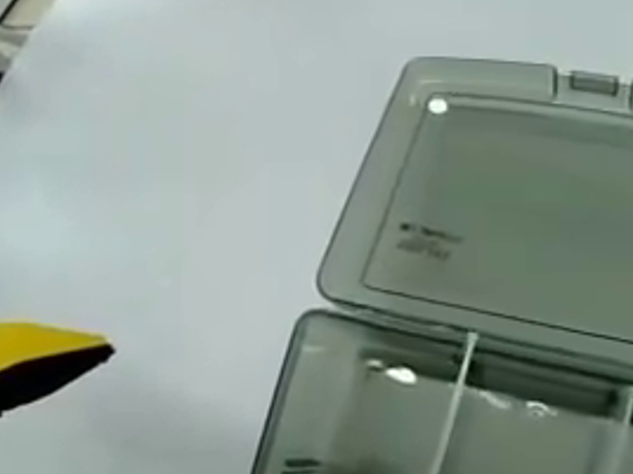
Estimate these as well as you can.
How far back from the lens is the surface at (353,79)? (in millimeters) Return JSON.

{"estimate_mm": 264}

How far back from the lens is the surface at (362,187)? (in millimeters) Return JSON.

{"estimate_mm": 189}

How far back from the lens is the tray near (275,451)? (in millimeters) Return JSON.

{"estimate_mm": 156}

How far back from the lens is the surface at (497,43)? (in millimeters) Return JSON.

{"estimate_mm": 234}

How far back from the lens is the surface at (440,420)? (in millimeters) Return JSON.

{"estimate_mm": 174}

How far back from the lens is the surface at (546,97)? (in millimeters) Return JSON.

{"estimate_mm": 181}

